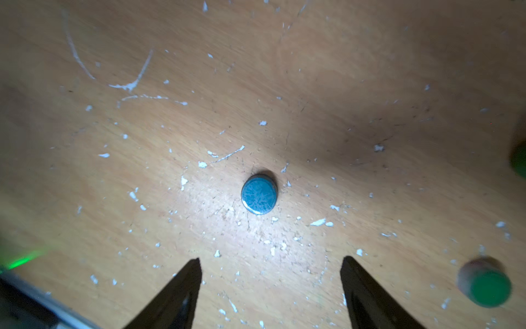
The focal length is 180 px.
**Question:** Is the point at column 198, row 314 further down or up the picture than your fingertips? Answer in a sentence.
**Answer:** In the picture, the point at column 198, row 314 appears further down.

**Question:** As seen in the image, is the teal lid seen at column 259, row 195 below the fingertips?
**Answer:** No.

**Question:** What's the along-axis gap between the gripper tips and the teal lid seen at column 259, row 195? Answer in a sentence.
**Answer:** Moving straight along its axis, the tool tip reaches the level of the teal lid seen at column 259, row 195 after 7.1 centimetres.

